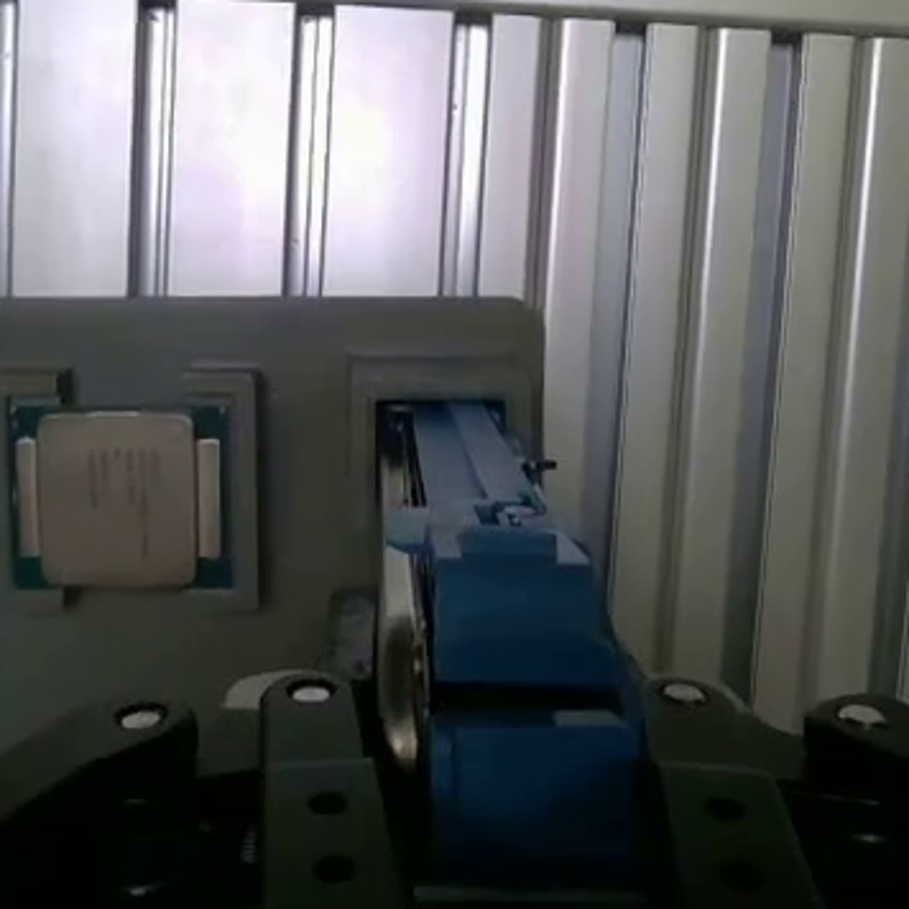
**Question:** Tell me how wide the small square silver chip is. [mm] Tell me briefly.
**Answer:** Somewhere near 36 mm.

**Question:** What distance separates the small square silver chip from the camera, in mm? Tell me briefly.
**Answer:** About 235 mm from the camera.

